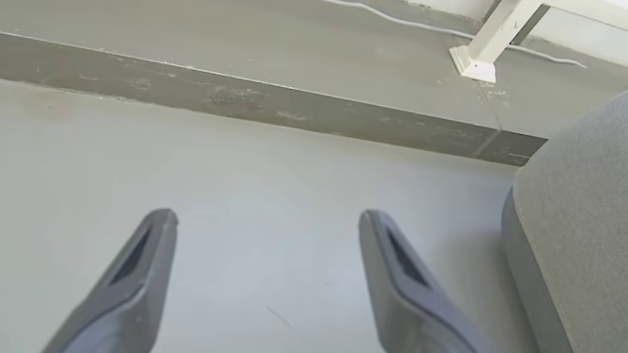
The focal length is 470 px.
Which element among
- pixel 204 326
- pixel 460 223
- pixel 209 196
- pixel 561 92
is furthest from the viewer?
pixel 561 92

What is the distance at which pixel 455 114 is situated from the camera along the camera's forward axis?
76.6 cm

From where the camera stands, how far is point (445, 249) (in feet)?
2.244

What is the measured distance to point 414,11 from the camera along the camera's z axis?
94.4 cm

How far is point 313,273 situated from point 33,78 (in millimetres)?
453

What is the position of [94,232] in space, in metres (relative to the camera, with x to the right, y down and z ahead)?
(-0.250, 0.063, 0.497)

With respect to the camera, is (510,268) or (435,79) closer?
(510,268)

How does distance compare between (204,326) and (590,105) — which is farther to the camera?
(590,105)

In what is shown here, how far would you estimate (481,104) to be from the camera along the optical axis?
2.666ft

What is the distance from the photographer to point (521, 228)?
60.8cm

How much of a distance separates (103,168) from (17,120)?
0.429ft

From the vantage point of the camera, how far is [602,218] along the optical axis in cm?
50.4

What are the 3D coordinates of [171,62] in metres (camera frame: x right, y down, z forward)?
(-0.190, -0.153, 0.604)

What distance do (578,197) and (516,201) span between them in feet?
0.310

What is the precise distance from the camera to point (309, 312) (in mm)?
540

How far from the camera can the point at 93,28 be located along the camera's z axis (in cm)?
59.1

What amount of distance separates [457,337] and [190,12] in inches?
27.82

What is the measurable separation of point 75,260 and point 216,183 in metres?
0.204

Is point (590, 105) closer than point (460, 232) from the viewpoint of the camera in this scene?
No

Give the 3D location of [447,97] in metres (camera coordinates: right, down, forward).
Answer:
(0.212, -0.126, 0.787)

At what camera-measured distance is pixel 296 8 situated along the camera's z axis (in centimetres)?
79.8

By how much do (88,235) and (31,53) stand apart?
0.845 feet

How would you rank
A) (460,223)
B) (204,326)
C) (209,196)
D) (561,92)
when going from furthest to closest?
(561,92) > (460,223) > (209,196) > (204,326)
